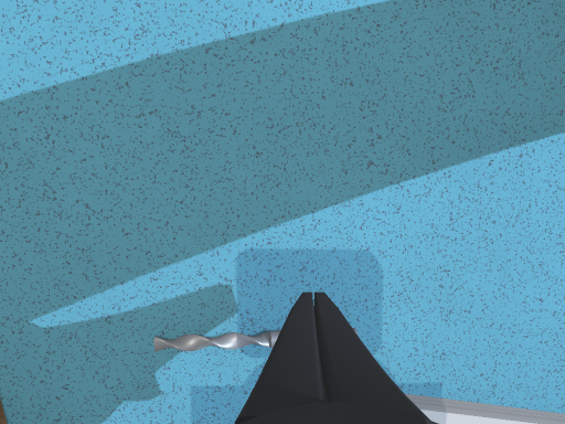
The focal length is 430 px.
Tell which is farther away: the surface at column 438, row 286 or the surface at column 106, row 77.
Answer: the surface at column 438, row 286
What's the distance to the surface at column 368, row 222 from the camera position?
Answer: about 0.197 m
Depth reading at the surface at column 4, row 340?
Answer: about 0.183 m
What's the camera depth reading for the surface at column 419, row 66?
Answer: about 0.188 m
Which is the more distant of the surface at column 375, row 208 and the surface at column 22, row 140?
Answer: the surface at column 375, row 208
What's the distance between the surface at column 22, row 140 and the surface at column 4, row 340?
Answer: about 0.085 m
